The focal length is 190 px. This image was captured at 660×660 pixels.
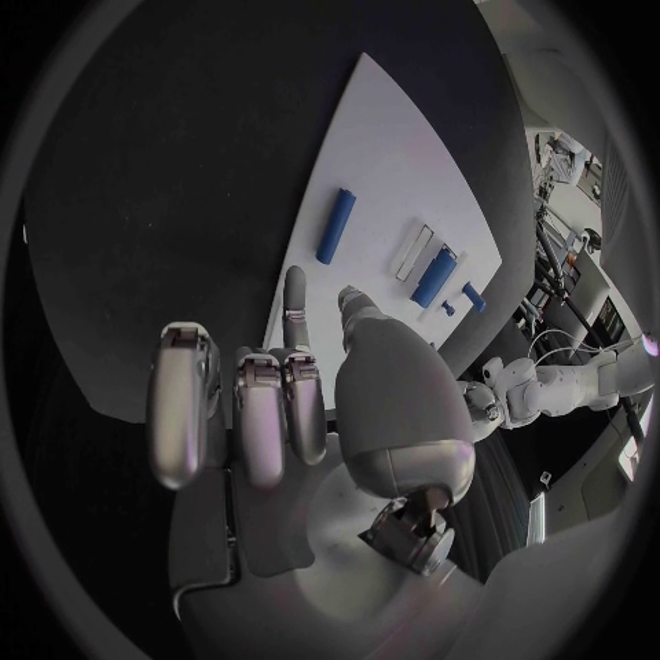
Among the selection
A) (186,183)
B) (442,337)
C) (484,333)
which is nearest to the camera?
(186,183)

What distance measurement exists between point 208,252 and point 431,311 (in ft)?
0.97

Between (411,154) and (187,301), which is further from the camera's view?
(187,301)

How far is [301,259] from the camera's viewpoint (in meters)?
0.16

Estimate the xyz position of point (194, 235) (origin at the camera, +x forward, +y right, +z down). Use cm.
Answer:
(11.7, -10.4, -6.0)

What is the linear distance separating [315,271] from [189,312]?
0.425 ft

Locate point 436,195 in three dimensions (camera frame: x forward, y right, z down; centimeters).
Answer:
(15.2, 11.4, -11.1)

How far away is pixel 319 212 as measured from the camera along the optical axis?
0.14 m

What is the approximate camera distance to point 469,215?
0.18 meters

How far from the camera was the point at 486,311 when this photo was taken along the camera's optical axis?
377 mm

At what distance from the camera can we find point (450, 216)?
6.74 inches

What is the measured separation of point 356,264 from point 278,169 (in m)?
0.10

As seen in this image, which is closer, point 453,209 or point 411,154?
point 411,154

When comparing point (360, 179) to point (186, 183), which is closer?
point (186, 183)

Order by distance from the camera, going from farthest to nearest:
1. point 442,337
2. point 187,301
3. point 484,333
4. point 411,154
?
point 484,333 → point 442,337 → point 187,301 → point 411,154

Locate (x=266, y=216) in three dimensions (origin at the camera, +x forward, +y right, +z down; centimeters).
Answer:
(13.0, -4.7, -7.1)

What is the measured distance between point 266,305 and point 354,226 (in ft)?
0.34

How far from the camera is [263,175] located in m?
0.11

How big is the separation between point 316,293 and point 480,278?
0.31 metres

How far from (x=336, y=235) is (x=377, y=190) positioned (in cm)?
5.1

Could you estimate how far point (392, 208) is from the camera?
0.15 metres

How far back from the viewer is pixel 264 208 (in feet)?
0.41

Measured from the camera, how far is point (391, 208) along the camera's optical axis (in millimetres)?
150
